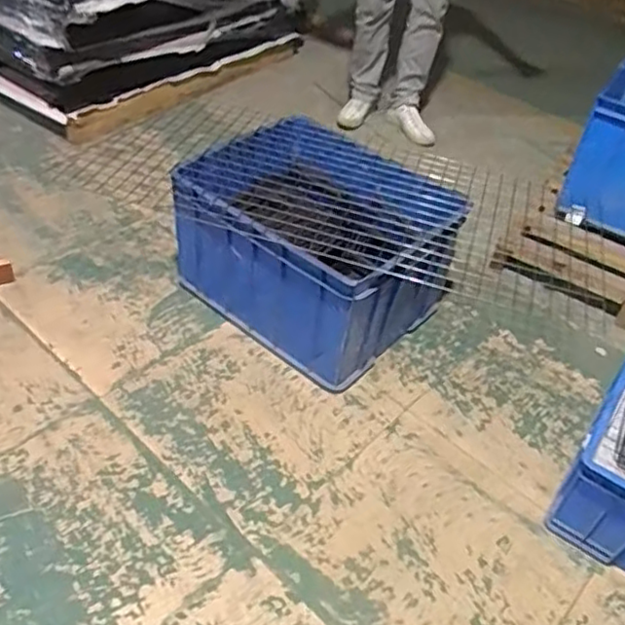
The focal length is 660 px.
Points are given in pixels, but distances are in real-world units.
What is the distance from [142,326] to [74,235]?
459 mm

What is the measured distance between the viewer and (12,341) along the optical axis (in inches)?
62.27

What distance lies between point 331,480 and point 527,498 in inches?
16.35

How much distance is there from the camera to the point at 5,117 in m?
2.307

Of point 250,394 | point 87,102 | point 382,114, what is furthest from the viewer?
point 382,114

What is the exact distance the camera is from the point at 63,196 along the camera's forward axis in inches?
79.61

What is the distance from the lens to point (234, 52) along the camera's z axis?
261.9 cm

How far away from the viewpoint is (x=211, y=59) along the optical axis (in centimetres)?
257.5

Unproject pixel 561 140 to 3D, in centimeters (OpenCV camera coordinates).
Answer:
(95.8, -66.2, 252.7)

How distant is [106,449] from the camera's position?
1.376m

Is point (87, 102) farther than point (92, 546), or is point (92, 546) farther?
point (87, 102)

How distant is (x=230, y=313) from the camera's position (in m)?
1.662

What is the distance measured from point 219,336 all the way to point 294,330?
215 mm

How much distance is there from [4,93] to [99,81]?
36.0 cm

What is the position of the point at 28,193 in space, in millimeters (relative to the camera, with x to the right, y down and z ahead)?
(-871, -366, 2014)

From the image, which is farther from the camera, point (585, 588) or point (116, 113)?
point (116, 113)

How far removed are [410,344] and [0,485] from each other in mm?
986

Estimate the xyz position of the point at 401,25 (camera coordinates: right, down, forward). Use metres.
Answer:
(0.317, -1.020, 2.333)

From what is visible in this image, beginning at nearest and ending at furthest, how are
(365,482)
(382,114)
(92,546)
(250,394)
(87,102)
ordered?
(92,546) → (365,482) → (250,394) → (87,102) → (382,114)

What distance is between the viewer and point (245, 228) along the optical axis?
4.653 feet

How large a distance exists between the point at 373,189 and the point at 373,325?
1.186ft

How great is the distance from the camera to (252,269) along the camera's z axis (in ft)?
4.986

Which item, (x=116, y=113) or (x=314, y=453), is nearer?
(x=314, y=453)
